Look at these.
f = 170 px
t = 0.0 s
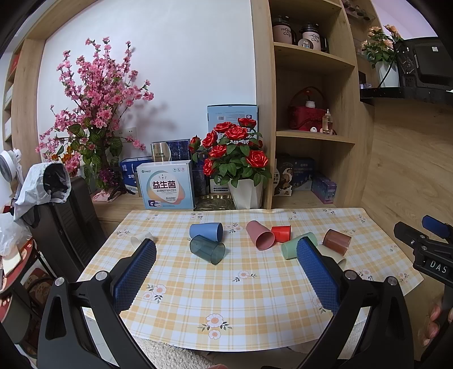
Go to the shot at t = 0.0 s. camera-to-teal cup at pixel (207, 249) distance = 48.4 cm
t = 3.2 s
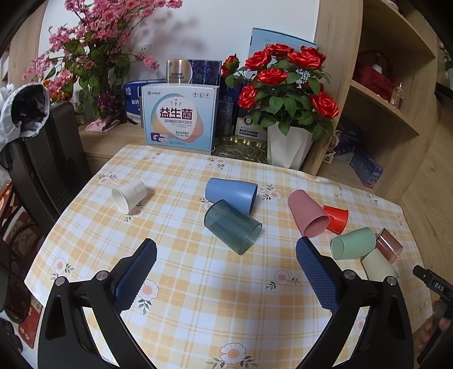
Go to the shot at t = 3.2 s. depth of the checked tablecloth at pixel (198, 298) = 24.3 cm
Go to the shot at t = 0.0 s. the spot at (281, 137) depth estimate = 99.3 cm
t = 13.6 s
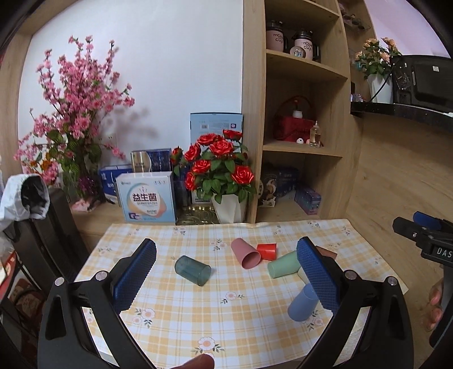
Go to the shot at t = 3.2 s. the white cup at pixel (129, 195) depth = 32.7 cm
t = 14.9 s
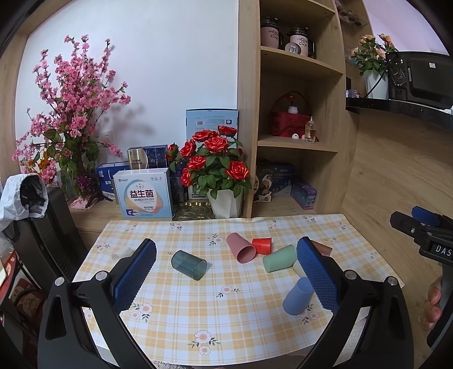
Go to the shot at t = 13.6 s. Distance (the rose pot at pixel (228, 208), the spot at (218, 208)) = 4.7 cm
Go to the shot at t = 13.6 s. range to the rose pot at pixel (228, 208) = 73.2 cm
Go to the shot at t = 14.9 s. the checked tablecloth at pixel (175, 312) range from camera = 36.6 cm
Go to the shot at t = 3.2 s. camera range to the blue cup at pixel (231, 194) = 35.8 cm
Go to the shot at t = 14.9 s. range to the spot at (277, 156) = 104.8 cm
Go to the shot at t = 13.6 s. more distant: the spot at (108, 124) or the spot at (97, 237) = the spot at (108, 124)
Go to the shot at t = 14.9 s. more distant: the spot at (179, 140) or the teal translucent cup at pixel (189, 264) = the spot at (179, 140)
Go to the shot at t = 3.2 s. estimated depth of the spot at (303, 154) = 51.8 cm
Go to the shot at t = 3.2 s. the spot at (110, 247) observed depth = 27.9 cm
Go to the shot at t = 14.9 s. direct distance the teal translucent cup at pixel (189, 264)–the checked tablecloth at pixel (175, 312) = 15.1 cm
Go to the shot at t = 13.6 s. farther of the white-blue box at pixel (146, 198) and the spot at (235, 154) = the white-blue box at pixel (146, 198)
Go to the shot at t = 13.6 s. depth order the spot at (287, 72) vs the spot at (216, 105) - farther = the spot at (216, 105)
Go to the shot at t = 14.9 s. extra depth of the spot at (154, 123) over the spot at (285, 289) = 47.0 cm
